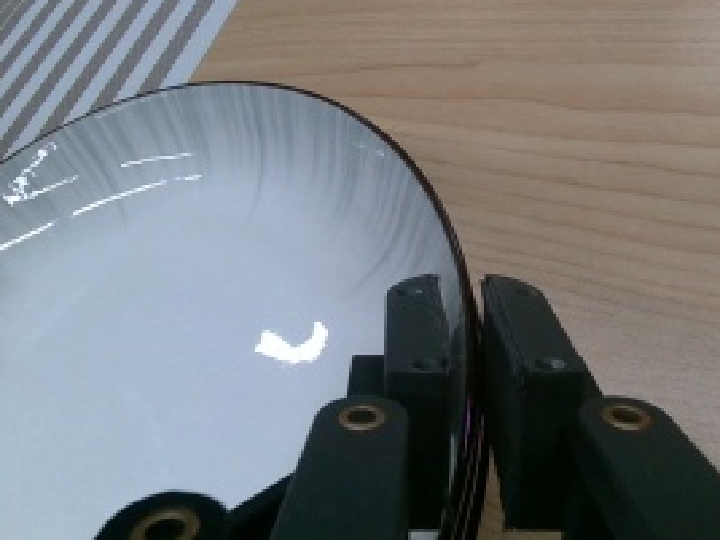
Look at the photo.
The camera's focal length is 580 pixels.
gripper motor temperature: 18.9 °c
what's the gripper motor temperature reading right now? the gripper motor temperature is 18.9 °c.
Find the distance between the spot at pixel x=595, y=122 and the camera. 171 millimeters
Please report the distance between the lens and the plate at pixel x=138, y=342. 171 millimeters
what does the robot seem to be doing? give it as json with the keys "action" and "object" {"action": "gripping by the rim", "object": "white dish"}
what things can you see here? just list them white dish with a dark rim, black gripper, striped mat, wooden table
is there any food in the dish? no, it's empty
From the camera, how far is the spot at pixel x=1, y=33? 346 millimeters
